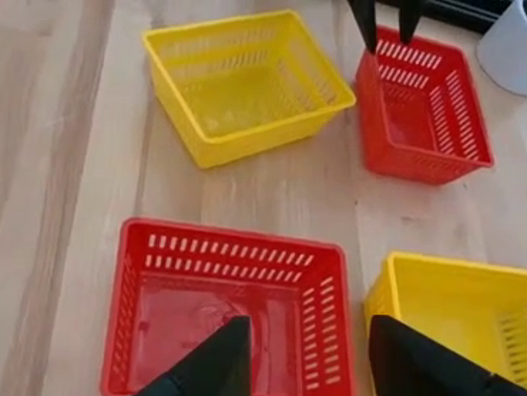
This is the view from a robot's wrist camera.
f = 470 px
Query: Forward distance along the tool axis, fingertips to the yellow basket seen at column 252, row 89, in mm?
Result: I'd say 374 millimeters.
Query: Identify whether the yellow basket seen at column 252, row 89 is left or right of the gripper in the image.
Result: Left, I think.
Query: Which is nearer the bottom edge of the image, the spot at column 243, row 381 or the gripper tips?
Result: The spot at column 243, row 381 is closer to the bottom edge than the gripper tips.
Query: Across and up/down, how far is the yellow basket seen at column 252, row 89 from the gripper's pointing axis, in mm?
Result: It's 25 millimeters to the left and 47 millimeters up.
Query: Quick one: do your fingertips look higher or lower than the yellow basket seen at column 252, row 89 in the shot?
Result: The fingertips are lower in the shot.
